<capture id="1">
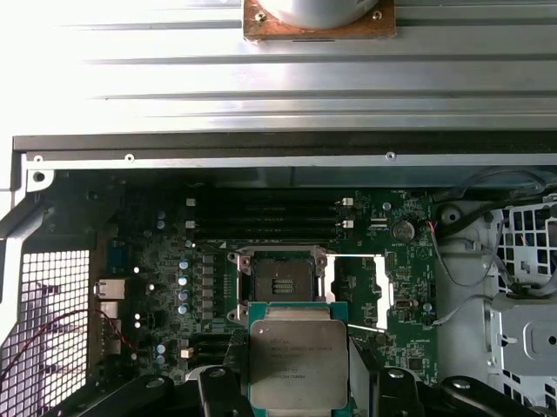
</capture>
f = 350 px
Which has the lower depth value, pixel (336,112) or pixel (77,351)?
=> pixel (77,351)
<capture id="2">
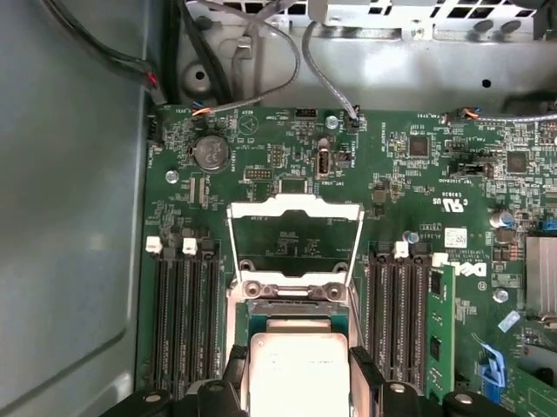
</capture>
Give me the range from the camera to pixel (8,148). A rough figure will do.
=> 11 centimetres
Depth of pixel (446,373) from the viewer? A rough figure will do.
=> 17 centimetres
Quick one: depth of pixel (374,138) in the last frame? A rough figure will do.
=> 20 centimetres
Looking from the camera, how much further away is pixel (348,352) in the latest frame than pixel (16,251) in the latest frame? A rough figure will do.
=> 3 centimetres
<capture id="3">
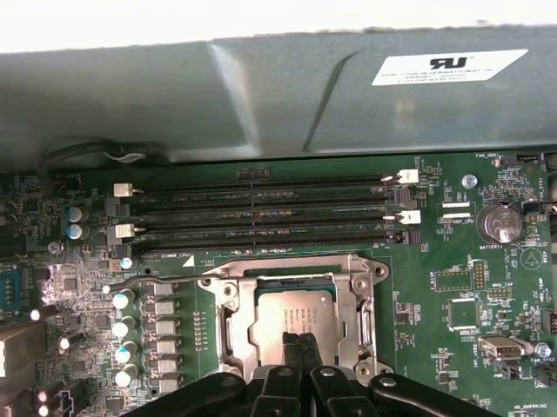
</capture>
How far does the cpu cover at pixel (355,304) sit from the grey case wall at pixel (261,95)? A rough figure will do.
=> 13 centimetres
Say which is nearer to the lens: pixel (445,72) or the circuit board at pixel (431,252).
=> pixel (445,72)
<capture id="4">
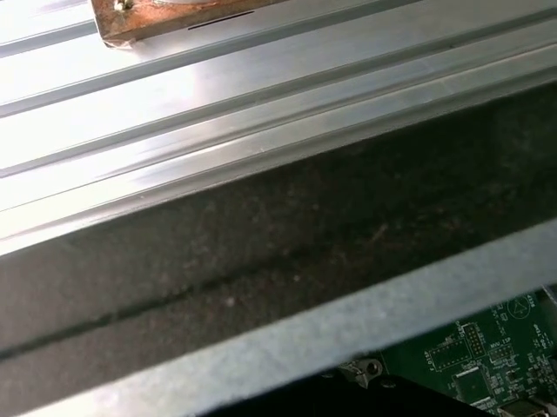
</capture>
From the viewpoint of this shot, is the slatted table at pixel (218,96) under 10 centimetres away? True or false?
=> false
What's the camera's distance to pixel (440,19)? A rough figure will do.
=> 23 centimetres
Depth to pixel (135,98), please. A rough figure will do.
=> 21 centimetres
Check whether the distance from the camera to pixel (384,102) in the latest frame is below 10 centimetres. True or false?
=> false
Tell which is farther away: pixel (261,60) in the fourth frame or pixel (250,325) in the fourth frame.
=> pixel (261,60) in the fourth frame
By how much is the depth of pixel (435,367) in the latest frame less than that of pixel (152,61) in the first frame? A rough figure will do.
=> 18 centimetres
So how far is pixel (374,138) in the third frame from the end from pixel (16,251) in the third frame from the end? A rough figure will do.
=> 18 centimetres
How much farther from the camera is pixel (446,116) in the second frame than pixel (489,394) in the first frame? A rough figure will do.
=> 11 centimetres
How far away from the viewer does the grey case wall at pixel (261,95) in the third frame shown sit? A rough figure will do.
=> 9 centimetres
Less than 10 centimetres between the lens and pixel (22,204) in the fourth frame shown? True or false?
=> false
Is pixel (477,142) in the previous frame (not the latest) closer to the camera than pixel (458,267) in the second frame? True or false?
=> true
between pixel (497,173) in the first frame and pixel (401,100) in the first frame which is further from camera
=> pixel (401,100) in the first frame
